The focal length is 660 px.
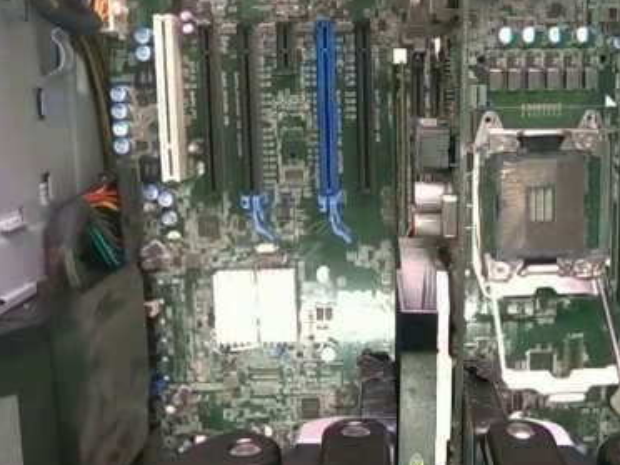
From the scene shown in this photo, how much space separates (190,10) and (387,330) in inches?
8.00

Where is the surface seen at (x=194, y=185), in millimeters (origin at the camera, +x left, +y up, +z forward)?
(61, 26, 365)

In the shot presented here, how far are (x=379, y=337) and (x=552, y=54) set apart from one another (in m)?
0.182

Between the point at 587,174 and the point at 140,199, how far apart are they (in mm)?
242

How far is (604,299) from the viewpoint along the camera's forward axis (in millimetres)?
333

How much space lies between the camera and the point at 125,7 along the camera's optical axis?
34.2cm

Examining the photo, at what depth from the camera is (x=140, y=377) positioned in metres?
0.354

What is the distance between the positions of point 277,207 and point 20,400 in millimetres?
154

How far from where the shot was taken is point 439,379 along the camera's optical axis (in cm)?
13.2

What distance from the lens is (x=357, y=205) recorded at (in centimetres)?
35.8

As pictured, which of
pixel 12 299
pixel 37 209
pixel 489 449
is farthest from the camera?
pixel 37 209

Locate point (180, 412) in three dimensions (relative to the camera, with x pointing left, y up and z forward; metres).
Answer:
(0.071, -0.101, 0.392)

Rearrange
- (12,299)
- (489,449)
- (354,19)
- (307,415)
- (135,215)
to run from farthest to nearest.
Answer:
(307,415) > (135,215) > (354,19) > (12,299) > (489,449)

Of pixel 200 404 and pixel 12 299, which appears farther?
pixel 200 404

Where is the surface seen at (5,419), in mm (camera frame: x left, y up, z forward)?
(109, -67, 258)

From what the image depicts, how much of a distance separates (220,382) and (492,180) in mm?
189

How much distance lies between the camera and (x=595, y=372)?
1.042 feet

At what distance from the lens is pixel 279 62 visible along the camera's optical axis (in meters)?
0.339

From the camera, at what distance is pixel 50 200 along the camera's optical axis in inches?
12.49

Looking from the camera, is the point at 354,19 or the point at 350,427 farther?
the point at 354,19

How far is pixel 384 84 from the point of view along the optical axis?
343 mm

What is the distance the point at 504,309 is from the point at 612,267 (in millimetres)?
65
